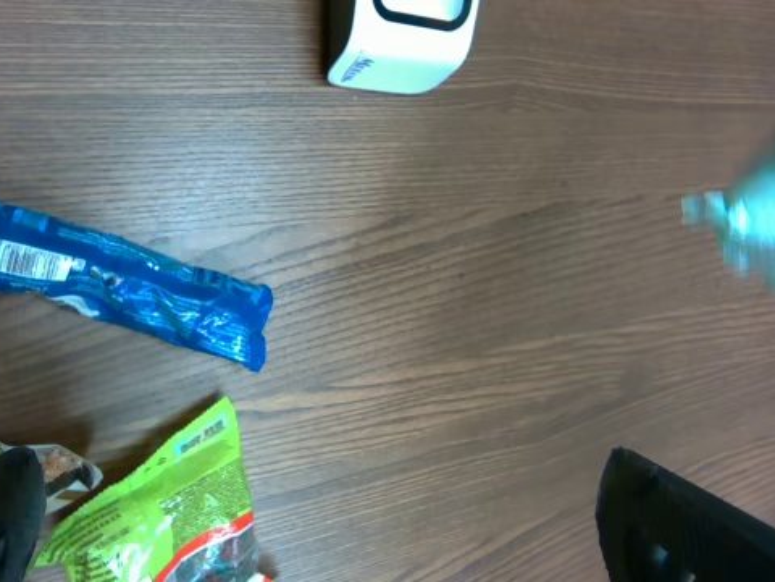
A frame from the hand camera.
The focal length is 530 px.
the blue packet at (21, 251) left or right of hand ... left
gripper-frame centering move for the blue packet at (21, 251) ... 16 centimeters to the left, 3 centimeters down
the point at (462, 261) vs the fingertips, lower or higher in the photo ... higher
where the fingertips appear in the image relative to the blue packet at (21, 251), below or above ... below
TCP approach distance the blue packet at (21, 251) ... 20 centimeters
